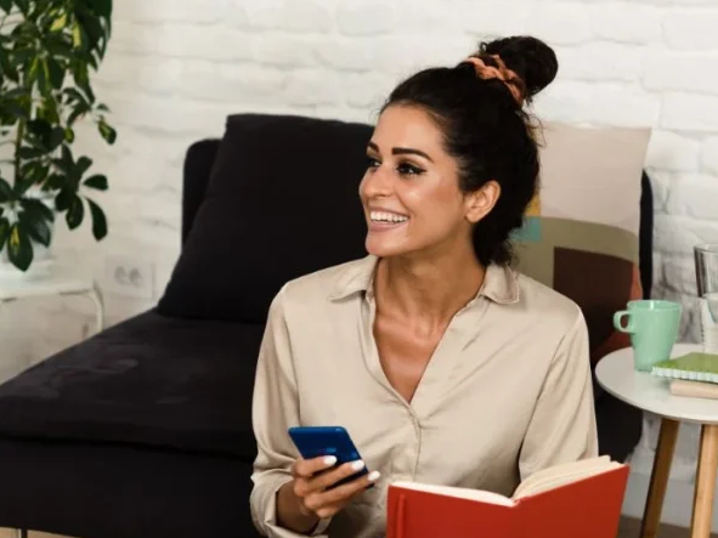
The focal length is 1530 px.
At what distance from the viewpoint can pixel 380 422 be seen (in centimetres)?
204

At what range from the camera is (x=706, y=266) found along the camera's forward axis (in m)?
2.51

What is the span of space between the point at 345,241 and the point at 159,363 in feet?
1.43

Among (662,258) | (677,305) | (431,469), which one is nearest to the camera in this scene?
(431,469)

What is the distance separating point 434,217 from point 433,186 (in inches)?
1.6

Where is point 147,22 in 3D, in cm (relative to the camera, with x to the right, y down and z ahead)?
(-52, -60, 374)

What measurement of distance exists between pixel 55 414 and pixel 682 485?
54.7 inches

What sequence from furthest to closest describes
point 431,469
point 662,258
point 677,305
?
1. point 662,258
2. point 677,305
3. point 431,469

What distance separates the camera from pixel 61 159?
3466mm

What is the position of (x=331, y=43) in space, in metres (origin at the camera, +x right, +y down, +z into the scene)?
(-0.06, -0.52, 3.49)

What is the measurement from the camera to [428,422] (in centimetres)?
203

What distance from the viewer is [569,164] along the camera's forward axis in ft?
9.48

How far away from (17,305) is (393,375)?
2.26 m

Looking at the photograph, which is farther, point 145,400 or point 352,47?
point 352,47

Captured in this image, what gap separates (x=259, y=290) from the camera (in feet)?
9.75

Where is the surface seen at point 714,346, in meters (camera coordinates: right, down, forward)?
(0.59, 0.13, 2.52)

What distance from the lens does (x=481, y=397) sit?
6.67ft

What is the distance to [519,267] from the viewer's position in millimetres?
2765

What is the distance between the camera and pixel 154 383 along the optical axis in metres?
2.63

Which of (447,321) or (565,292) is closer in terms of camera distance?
(447,321)

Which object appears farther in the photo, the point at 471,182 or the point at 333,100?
the point at 333,100

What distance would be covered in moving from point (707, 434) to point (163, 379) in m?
0.94

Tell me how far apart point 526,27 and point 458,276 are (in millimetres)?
1307
